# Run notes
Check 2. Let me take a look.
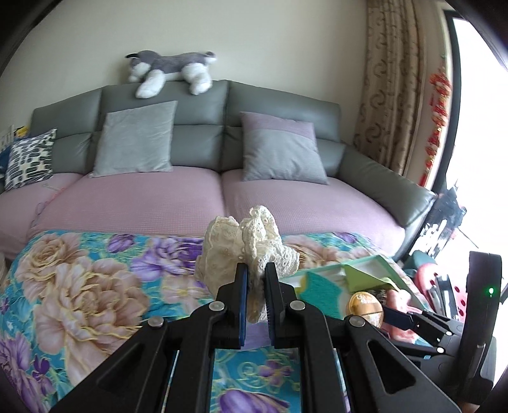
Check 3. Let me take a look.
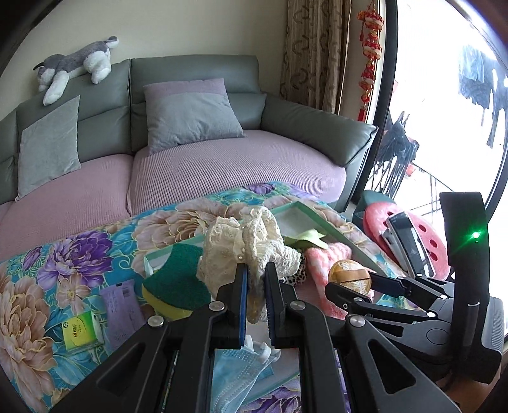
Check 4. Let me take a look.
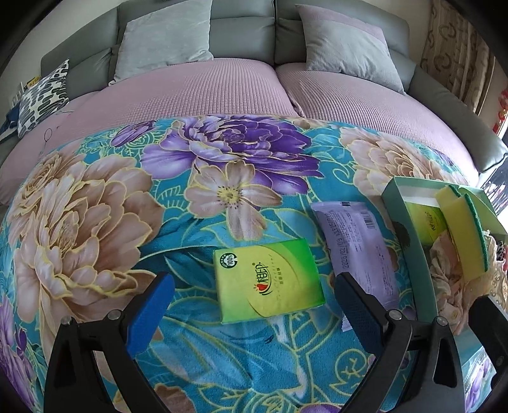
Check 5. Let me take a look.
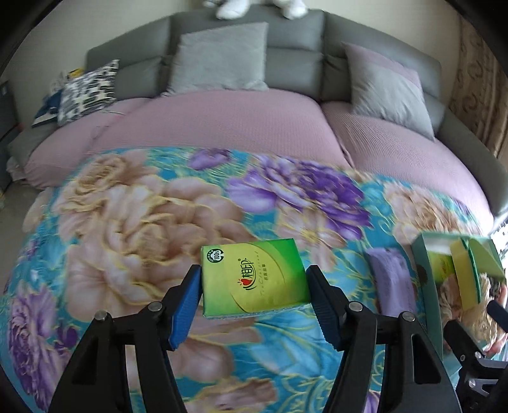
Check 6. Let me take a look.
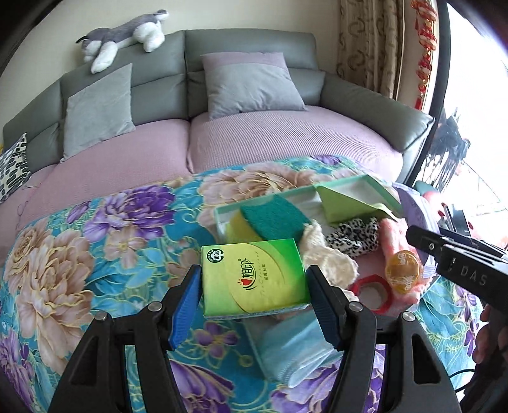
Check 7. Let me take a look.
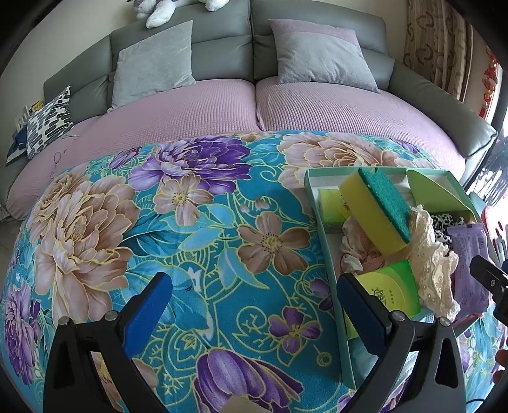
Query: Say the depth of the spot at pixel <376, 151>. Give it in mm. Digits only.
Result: 288
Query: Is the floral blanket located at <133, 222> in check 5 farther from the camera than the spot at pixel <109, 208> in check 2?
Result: no
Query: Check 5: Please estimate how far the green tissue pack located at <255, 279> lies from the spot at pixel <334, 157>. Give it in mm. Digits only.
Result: 356
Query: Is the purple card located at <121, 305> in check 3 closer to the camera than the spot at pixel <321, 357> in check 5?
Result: no
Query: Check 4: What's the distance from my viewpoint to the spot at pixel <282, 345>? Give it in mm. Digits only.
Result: 108
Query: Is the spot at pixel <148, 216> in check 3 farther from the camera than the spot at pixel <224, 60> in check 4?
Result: no
